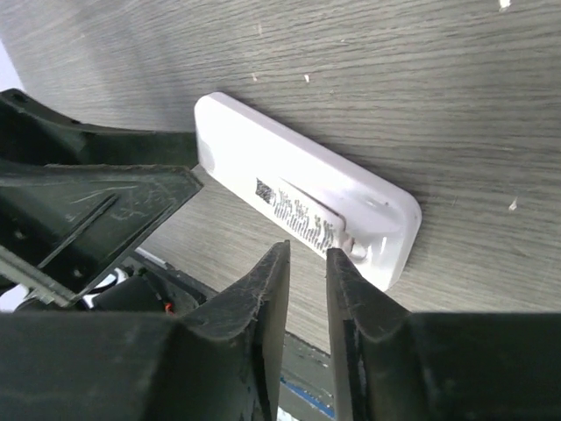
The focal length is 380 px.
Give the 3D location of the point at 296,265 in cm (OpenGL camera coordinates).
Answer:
(1.0, -3.3, -22.8)

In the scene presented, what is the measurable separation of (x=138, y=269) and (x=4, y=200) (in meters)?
0.266

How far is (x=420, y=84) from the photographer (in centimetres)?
12.5

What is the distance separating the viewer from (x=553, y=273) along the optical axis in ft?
0.385

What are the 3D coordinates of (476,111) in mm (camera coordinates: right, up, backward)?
(62, 31, -115)

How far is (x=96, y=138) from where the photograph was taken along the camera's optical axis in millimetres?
229

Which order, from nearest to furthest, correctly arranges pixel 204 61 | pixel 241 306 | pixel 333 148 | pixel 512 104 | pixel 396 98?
pixel 241 306
pixel 512 104
pixel 396 98
pixel 333 148
pixel 204 61

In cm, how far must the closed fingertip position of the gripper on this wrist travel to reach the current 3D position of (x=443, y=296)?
6.3

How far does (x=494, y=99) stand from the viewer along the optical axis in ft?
0.360

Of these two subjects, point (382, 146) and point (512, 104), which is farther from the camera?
point (382, 146)

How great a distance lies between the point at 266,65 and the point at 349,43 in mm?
49

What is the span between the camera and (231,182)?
0.203 meters

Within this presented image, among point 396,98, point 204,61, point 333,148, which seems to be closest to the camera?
point 396,98

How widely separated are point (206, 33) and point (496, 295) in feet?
0.597

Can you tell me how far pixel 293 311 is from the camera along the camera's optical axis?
255 millimetres

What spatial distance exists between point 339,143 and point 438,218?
52 millimetres

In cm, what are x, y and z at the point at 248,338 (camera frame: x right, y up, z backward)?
(-0.5, -2.1, -6.3)

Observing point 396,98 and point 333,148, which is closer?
point 396,98

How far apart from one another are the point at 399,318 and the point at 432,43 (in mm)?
89

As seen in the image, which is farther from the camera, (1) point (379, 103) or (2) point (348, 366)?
(1) point (379, 103)

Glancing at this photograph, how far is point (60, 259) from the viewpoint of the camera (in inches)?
7.45

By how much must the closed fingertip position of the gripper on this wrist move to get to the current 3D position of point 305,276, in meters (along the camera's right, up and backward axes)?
(0.005, -0.022, -0.078)

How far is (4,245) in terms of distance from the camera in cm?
17.5

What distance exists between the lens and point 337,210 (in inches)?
5.92

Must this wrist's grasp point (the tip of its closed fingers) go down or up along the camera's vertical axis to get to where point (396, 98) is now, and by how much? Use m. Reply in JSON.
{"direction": "up", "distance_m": 0.058}

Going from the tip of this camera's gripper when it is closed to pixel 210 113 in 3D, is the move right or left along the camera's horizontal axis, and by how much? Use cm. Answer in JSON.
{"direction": "left", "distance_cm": 4.6}

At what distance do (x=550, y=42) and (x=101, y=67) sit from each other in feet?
1.027
